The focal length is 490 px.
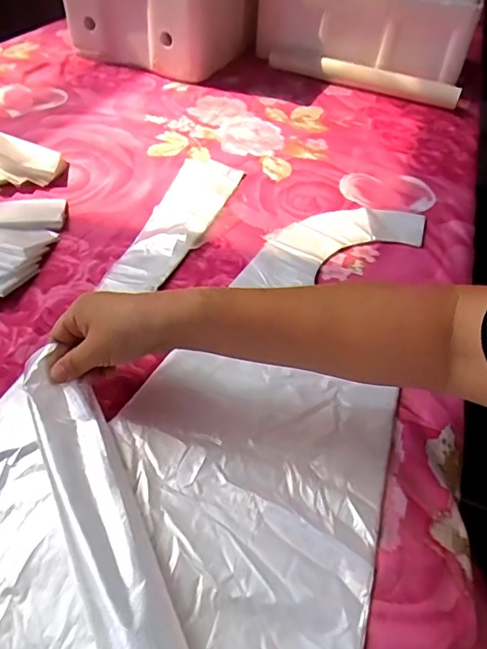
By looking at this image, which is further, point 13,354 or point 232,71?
point 232,71

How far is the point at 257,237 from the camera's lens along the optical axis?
0.567 metres

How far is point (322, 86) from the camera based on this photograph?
87.6 cm

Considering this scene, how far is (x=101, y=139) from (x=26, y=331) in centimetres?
36.3

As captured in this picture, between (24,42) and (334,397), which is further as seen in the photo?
(24,42)

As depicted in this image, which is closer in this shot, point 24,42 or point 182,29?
point 182,29

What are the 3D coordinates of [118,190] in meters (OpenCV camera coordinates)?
(-0.160, -0.173, 0.621)

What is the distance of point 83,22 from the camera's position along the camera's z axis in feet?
2.722

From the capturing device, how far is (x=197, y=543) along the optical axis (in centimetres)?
33.9

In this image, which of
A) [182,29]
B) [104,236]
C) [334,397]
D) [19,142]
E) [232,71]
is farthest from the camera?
[232,71]

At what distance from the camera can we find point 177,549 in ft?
1.101

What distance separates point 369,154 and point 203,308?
500mm

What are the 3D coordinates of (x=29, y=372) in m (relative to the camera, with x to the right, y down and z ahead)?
(-0.163, 0.036, 0.379)

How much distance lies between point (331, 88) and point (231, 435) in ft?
2.337

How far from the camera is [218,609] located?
12.37 inches

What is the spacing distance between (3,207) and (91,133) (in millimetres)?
204

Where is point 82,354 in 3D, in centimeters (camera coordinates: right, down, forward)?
(-11.7, 2.1, 36.0)

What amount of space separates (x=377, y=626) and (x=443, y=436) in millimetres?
154

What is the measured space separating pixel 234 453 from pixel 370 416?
0.116 m

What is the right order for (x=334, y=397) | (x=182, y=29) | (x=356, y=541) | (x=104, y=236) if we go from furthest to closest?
1. (x=182, y=29)
2. (x=104, y=236)
3. (x=334, y=397)
4. (x=356, y=541)

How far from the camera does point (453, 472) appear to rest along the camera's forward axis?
15.35 inches

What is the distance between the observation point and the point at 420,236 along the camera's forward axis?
1.886ft

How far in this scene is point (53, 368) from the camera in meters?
0.380
